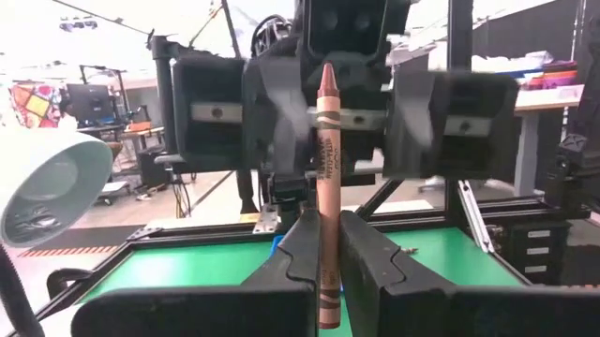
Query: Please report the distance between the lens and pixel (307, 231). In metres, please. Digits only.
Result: 0.09
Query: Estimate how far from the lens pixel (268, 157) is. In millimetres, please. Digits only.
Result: 158
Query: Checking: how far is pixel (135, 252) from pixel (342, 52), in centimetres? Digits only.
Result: 68
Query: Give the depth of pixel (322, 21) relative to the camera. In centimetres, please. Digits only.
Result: 17
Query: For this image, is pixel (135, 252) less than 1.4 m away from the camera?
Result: yep
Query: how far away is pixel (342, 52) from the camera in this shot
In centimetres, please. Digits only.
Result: 18
